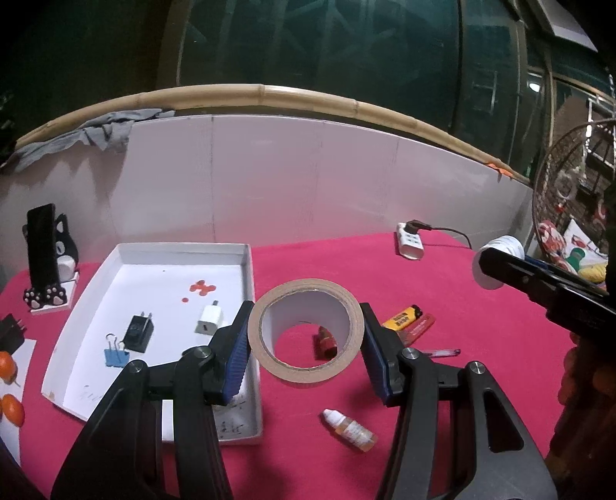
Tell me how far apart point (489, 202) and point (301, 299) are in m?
1.081

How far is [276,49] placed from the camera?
17.05 inches

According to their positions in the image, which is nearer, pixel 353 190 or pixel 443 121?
pixel 353 190

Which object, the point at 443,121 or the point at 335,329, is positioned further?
the point at 443,121

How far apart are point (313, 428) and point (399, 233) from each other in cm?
46.3

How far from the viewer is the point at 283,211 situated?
44.9 cm

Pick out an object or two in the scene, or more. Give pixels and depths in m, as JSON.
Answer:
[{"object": "pink tablecloth", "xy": [482, 338], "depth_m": 0.292}, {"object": "black plug adapter", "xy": [139, 332], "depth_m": 0.222}, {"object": "white tray", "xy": [153, 255], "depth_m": 0.357}, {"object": "blue binder clip", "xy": [115, 355], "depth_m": 0.194}, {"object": "white charger plug", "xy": [208, 320], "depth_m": 0.257}]

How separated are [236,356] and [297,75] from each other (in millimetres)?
642

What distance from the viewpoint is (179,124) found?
29.7 cm

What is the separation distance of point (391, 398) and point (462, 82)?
970 mm

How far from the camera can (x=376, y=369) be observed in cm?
7.8

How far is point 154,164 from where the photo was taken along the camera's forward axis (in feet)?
1.017

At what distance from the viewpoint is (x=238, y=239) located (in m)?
0.441

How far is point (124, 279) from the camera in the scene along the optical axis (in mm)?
317

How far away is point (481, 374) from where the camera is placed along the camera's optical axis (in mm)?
57

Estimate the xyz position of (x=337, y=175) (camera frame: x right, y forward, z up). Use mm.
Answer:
(66, 457, 155)

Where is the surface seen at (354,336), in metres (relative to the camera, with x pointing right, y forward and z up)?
(0.020, 0.093, -0.035)

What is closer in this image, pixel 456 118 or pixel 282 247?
pixel 282 247
